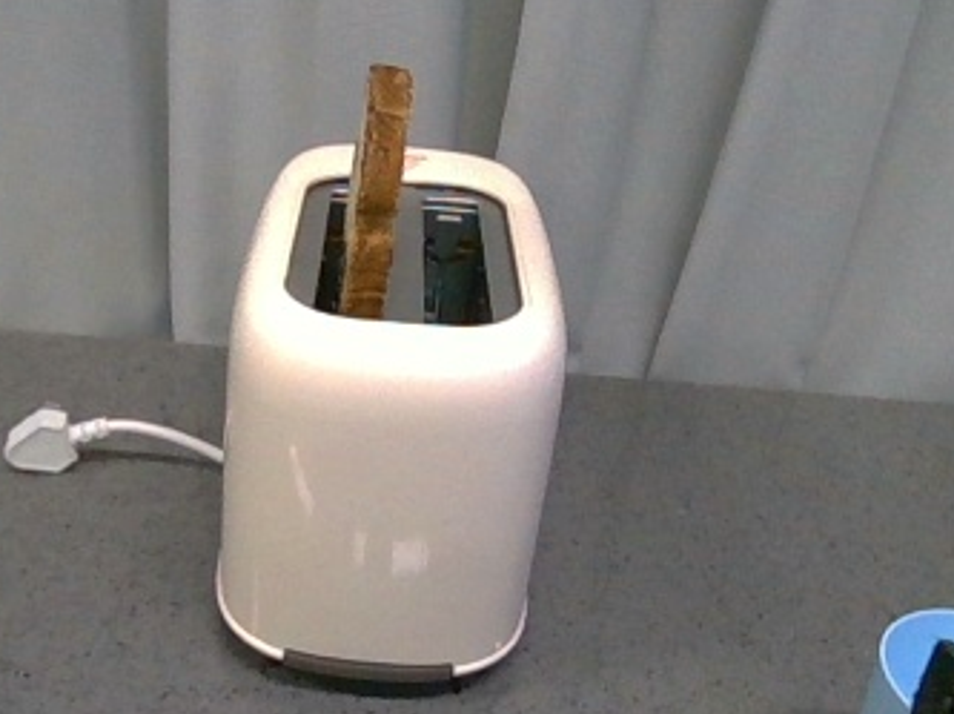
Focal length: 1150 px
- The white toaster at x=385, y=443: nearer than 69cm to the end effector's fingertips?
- Yes.
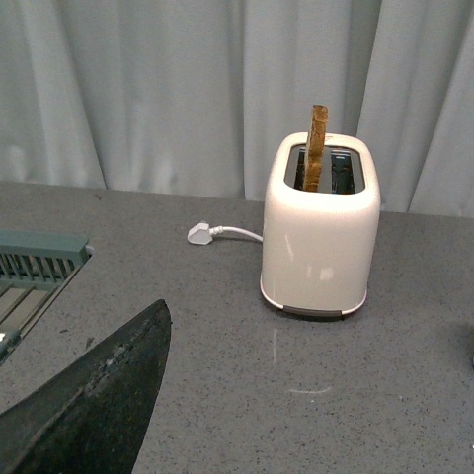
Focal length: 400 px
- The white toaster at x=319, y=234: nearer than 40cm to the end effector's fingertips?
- Yes.
